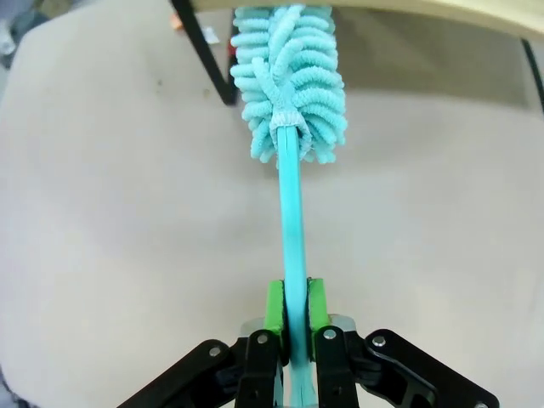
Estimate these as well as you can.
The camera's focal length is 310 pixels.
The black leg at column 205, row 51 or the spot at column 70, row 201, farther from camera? The spot at column 70, row 201 is more distant.
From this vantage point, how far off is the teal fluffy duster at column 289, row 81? Close to 14.0 centimeters.
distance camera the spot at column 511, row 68 It's 28.8 centimeters away.
